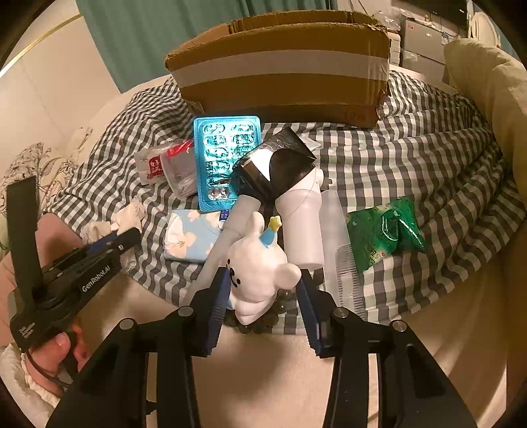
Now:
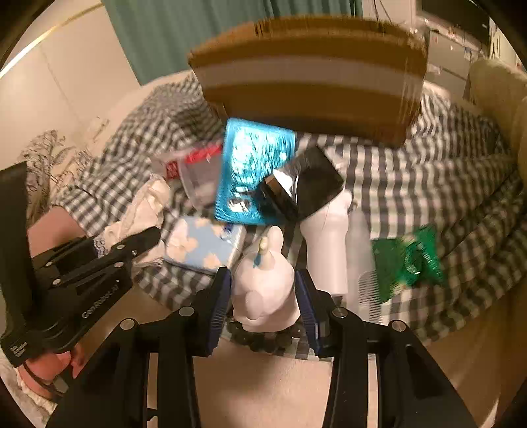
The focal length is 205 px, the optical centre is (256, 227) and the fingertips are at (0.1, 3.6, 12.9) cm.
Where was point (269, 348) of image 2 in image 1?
[258, 328]
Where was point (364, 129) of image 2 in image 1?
[335, 113]
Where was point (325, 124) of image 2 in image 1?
[297, 112]
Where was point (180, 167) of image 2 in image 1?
[162, 162]
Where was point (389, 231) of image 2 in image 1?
[365, 204]
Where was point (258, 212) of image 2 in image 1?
[237, 197]
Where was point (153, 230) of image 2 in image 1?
[136, 230]
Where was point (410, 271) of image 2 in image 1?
[389, 238]
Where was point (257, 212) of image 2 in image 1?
[237, 196]
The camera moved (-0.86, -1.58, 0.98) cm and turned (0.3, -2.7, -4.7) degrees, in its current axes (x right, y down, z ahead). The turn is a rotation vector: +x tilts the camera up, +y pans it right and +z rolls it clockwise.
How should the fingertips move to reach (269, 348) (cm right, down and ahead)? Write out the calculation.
Same point in image 1: (258, 328)
Lens distortion: too large to triangulate
Estimated depth ≈ 13.8 cm
Right of the camera ≈ 1.0 cm
Down from the camera ≈ 9.3 cm
From the fingertips = (right, down, depth) - fingertips = (1.0, 9.3, 13.8) - (0.1, 3.6, 12.9) = (0.9, 5.7, 0.9) cm
Is that point where the fingertips would close? no
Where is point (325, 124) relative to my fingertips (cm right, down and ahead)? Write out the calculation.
Same point in image 1: (297, 112)
Lens distortion: too large to triangulate
Estimated depth ≈ 21.8 cm
Right of the camera ≈ 8.4 cm
Down from the camera ≈ -12.5 cm
From the fingertips = (right, down, depth) - fingertips = (8.4, -12.5, 21.8) - (0.1, 3.6, 12.9) = (8.3, -16.1, 8.9) cm
Is that point where the fingertips would close? no
